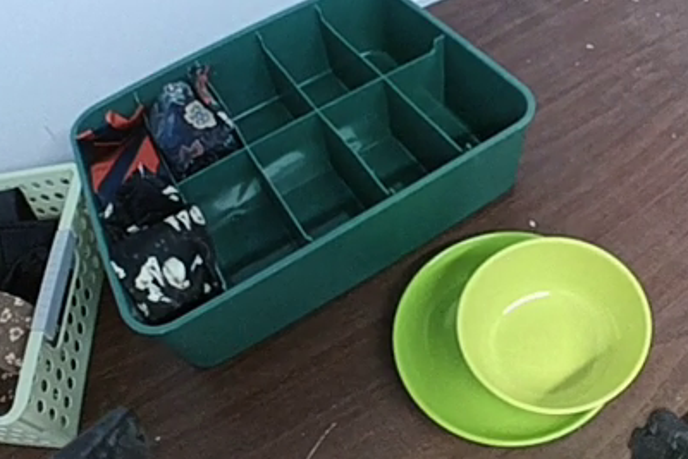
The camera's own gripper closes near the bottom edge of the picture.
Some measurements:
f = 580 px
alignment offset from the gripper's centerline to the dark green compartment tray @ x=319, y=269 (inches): left: 1.7 and down: 4.9
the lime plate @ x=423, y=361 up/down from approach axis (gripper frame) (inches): down: 7.0
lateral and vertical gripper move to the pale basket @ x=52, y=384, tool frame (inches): left: 8.8 and down: 7.4
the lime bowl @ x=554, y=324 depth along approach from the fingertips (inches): 8.3
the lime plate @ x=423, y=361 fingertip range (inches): 10.6
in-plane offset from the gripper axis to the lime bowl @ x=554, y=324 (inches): right: 4.2 and down: 6.2
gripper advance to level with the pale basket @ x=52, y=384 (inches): 6.5
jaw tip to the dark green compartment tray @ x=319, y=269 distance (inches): 10.3
